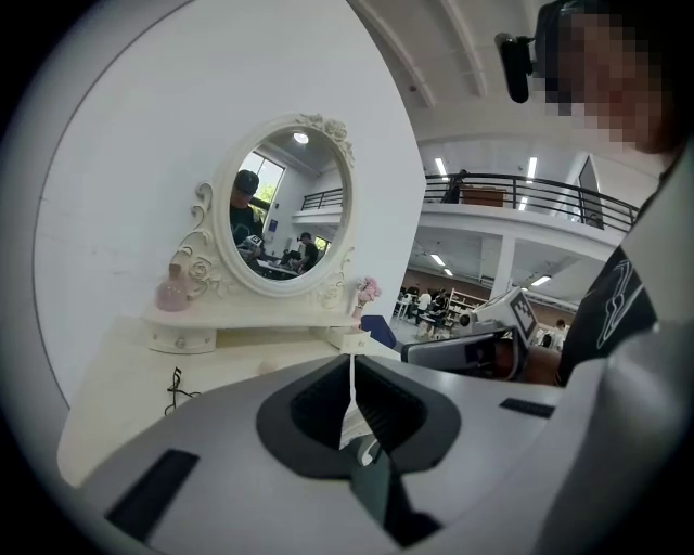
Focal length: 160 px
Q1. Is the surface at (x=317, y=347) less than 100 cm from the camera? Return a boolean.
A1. true

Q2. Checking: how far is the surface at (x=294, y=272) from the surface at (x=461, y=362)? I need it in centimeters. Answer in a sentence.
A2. The distance is about 60.1 cm.

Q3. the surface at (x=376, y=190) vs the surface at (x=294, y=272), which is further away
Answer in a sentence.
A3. The surface at (x=376, y=190) is the farther one.

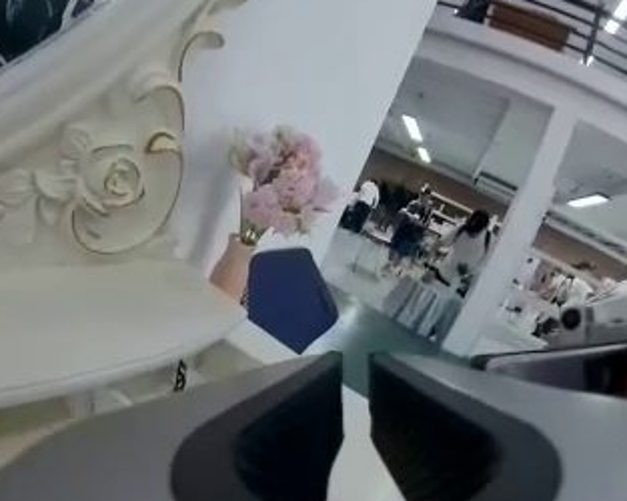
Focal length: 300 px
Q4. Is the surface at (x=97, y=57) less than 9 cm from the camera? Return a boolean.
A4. false

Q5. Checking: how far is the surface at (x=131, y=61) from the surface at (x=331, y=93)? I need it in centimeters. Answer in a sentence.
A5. The distance is about 42.7 cm.

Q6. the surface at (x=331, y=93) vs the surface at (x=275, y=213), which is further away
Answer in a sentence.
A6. The surface at (x=331, y=93) is the farther one.

